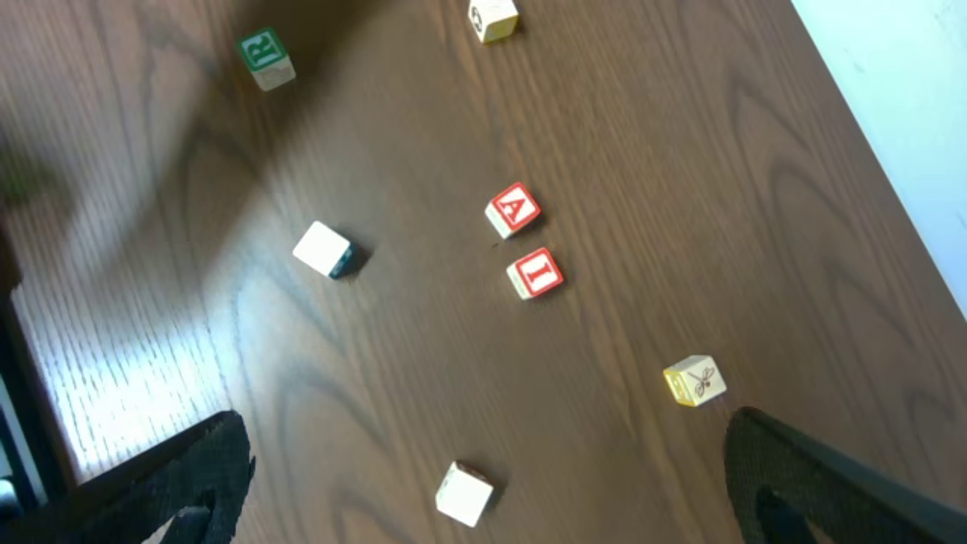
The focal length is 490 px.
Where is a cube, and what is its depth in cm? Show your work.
Pixel: (464, 491)
Edges: (443, 483), (485, 504)
Size in the image = √((485 - 443)² + (504 - 483)²) = 47 px
Physical size ≈ 3.3 cm
Distance = focal length × physical size / size in the image = 490 × 3.3 / 47 = 34.4 cm
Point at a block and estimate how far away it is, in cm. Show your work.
Pixel: (692, 377)
Edges: (672, 392), (718, 369)
Size in the image = √((718 - 672)² + (392 - 369)²) = 51 px
Physical size ≈ 4.0 cm
Distance = focal length × physical size / size in the image = 490 × 4.0 / 51 = 38.4 cm
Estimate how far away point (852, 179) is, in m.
0.47
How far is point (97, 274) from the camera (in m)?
0.36
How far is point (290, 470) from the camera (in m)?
0.36
